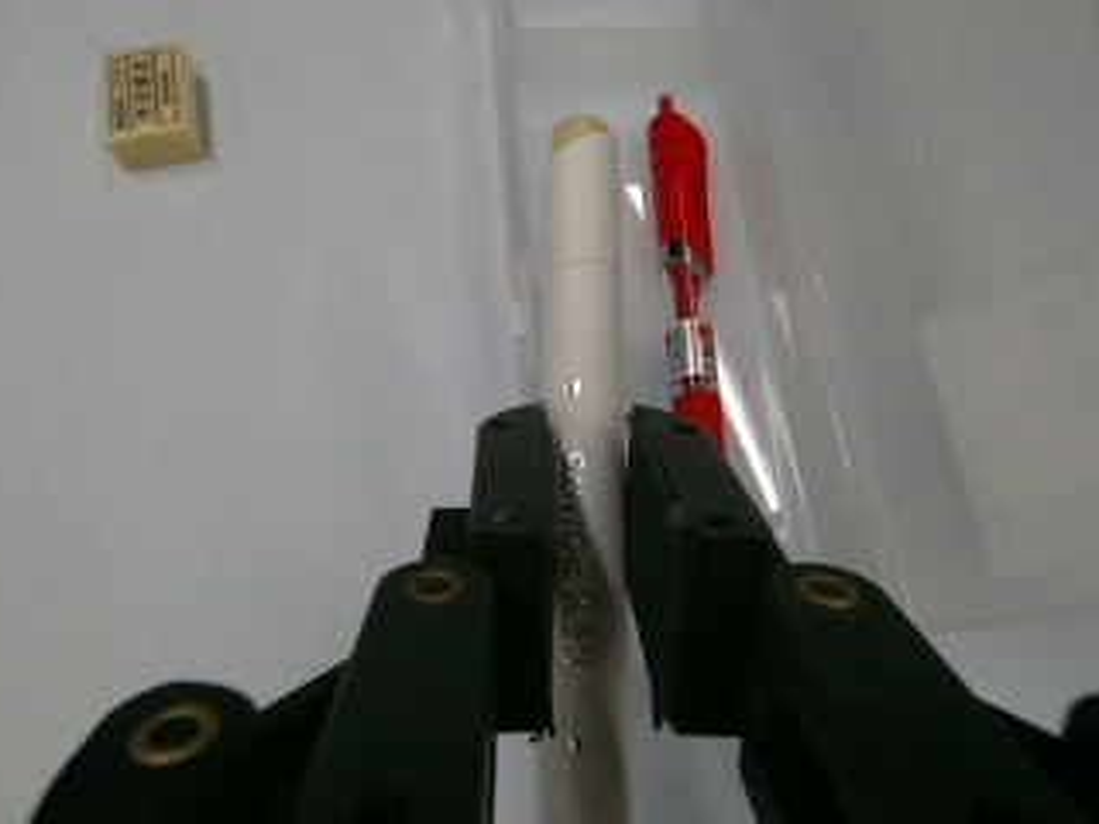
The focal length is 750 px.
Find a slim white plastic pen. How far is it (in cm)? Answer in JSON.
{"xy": [578, 331], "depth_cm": 9.6}
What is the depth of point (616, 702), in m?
0.09
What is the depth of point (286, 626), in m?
0.17
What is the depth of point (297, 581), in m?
0.17
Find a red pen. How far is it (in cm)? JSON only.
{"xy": [674, 142], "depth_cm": 20.8}
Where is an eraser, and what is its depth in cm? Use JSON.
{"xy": [149, 108], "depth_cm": 20.3}
